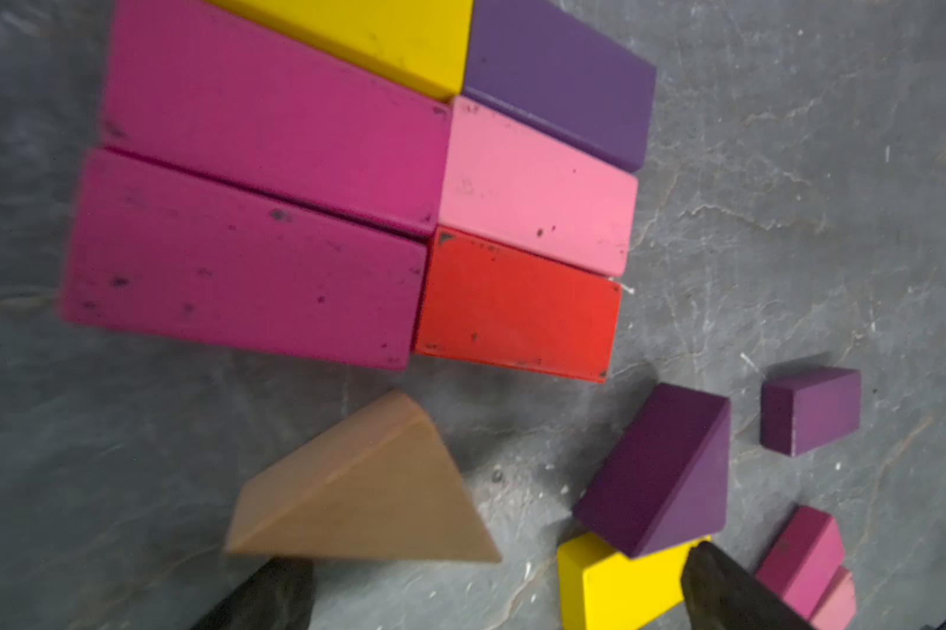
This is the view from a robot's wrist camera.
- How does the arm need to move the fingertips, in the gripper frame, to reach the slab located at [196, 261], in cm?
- left 5.6cm, then up 6.7cm, then forward 0.9cm
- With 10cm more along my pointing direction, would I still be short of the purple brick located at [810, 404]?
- no
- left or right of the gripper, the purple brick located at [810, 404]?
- right
